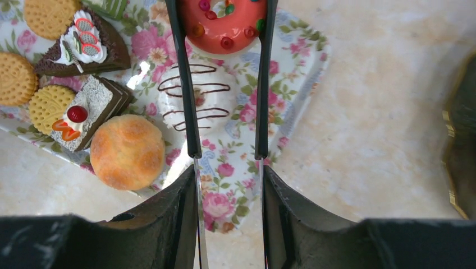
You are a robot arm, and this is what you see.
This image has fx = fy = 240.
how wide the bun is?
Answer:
Roughly 6.0 centimeters.
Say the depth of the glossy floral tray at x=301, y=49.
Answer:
23.6 centimeters, roughly.
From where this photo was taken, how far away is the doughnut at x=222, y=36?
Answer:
The camera is 16.1 centimeters from the doughnut at x=222, y=36.
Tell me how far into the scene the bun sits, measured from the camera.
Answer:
Close to 20.0 centimeters.
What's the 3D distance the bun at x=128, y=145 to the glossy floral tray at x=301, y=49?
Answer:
About 18.2 centimeters, straight-line.
